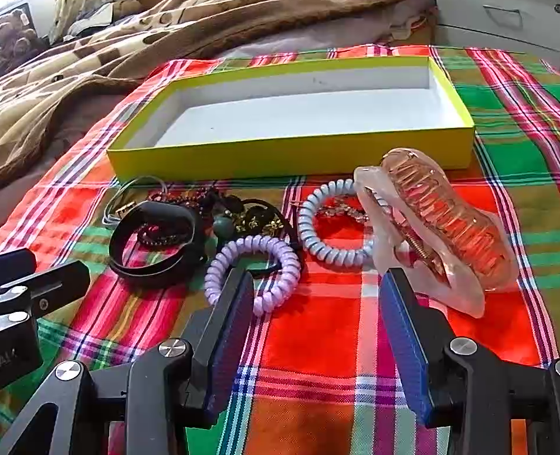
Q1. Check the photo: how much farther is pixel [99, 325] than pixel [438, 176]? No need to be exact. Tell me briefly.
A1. Something like 3 cm.

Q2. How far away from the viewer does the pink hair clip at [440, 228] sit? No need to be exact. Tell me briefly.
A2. That's 14 cm.

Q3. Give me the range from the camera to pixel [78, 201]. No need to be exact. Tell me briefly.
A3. Its depth is about 27 cm.

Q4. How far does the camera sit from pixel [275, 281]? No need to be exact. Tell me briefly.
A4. Estimated at 19 cm.

